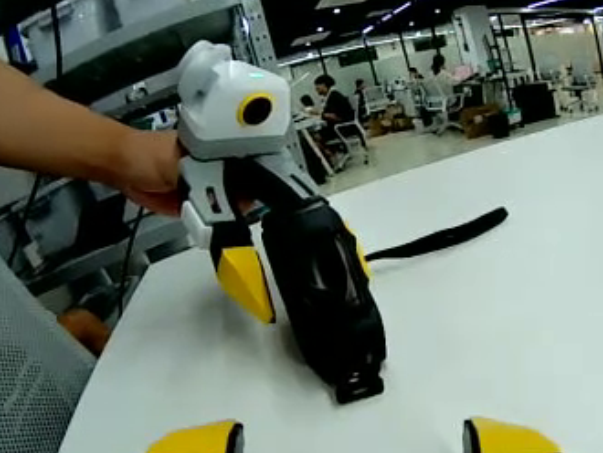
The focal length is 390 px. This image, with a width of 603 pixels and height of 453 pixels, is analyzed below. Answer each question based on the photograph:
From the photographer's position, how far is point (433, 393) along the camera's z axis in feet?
0.52

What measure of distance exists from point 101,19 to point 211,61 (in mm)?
1082

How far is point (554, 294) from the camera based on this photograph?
0.611ft

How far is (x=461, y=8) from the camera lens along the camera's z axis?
5107mm

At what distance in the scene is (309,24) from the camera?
18.111 ft

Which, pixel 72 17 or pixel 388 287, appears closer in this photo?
pixel 388 287

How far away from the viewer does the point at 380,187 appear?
0.53m

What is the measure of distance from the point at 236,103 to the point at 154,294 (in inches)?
10.09

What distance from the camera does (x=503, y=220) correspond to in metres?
0.30

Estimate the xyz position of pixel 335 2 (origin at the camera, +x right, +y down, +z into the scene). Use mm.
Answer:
(399, -3344, 5074)

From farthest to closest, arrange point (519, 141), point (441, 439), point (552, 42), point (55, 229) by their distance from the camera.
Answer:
point (552, 42) → point (55, 229) → point (519, 141) → point (441, 439)

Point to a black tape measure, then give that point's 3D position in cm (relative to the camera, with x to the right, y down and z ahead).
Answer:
(327, 294), at (1.2, 3.2, 17.9)

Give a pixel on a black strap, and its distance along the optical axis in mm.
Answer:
(441, 234), 285 mm

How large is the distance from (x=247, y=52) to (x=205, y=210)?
135.5cm

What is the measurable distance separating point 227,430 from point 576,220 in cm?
29.9

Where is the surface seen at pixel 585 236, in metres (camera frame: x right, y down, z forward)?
(0.207, 0.006, 0.228)

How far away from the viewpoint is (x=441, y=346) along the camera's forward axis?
0.613 ft

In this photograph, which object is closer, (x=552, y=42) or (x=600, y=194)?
(x=600, y=194)

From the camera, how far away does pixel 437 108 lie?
16.494 ft
